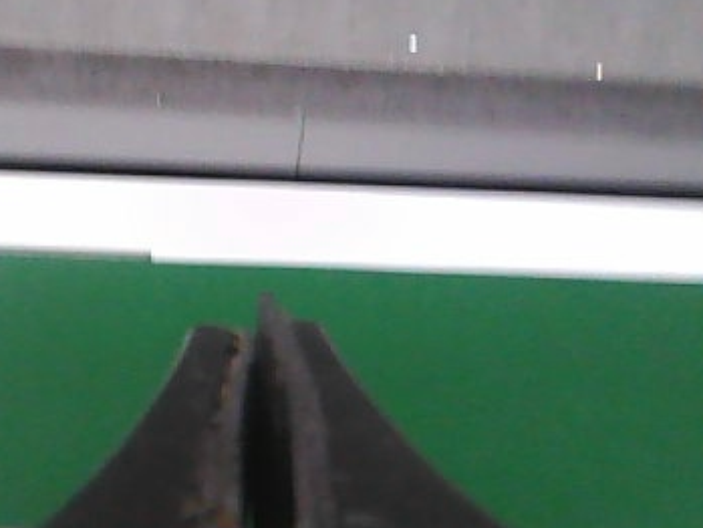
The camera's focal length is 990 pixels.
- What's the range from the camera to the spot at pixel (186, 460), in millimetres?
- Around 87 millimetres.
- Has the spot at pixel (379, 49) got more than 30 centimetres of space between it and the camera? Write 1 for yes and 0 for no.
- 1
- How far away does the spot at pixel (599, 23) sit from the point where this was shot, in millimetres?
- Around 663 millimetres.
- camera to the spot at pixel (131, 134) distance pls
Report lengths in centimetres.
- Around 59.4 centimetres.
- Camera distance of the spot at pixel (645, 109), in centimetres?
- Around 61.2 centimetres.
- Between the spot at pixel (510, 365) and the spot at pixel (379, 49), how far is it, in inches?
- Around 9.7 inches.
